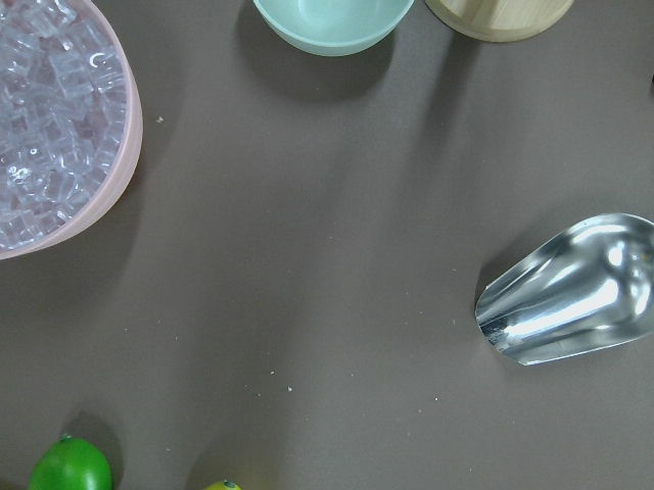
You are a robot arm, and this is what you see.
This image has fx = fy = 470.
Camera-to-spot at pixel <569, 91> range? Reply in plain English.
Approximately 399 mm.
What is the depth value of the spot at pixel <6, 415>? Reply in plain English.
Roughly 374 mm from the viewpoint.
Camera distance of the spot at pixel <204, 471>? Reply in plain English.
Around 372 mm.
How far are the spot at pixel <631, 99> and the spot at pixel <578, 232> from each other? Reply in plain English.
approx 137 mm
the depth at the spot at pixel <578, 232>? Reply in plain English.
Close to 361 mm.
Can you tell how far the spot at pixel <637, 285> is from the camera? Reply in plain English.
Its depth is about 355 mm.
how far away is the spot at pixel <637, 285> from the spot at pixel <569, 91>
Reply in plain English.
About 169 mm apart.
If I'm looking through this camera, how far away is the spot at pixel <631, 99>? Reply in plain English.
It's about 399 mm away.
